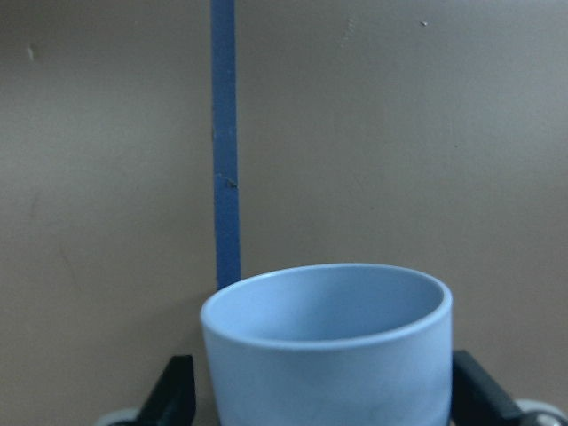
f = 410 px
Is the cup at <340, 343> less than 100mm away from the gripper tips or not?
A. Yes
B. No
A.
